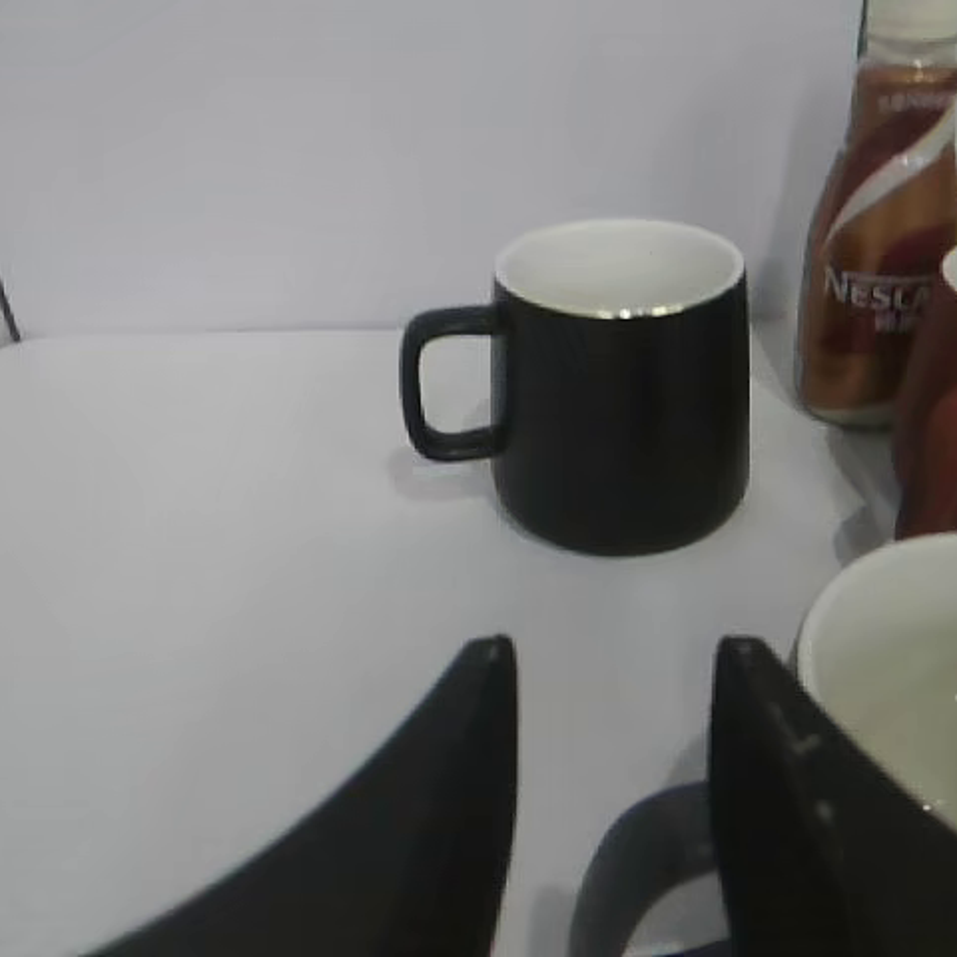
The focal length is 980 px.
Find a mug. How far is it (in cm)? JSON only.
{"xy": [613, 443], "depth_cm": 29.6}
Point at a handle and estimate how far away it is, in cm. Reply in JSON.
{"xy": [465, 319], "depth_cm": 30.7}
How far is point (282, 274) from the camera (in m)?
0.460
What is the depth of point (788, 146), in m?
0.433
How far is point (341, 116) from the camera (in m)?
0.423
